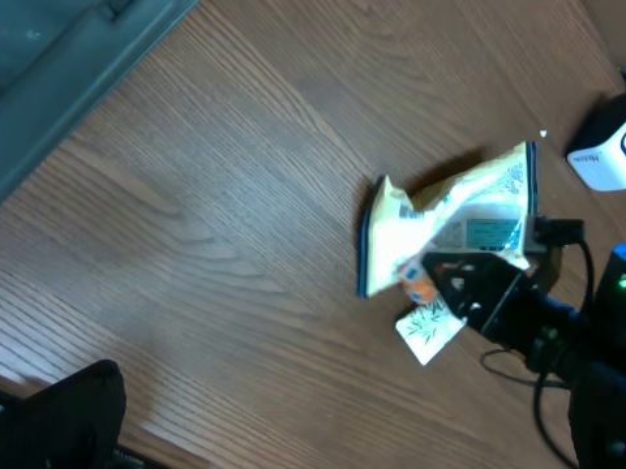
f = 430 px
Query: What is the distance between the camera and the spot at column 55, row 269 (inches)?
Result: ~14.5 inches
Query: Which is nearer to the camera, would you say: the spot at column 219, row 261 or the spot at column 575, row 76?
Result: The spot at column 219, row 261
Query: Could you estimate how far the spot at column 359, row 111 is from the camera (inches)?
Result: ~17.6 inches
Query: How far does the spot at column 359, row 111 sit from the spot at column 402, row 52 (inches)?
Result: ~3.3 inches
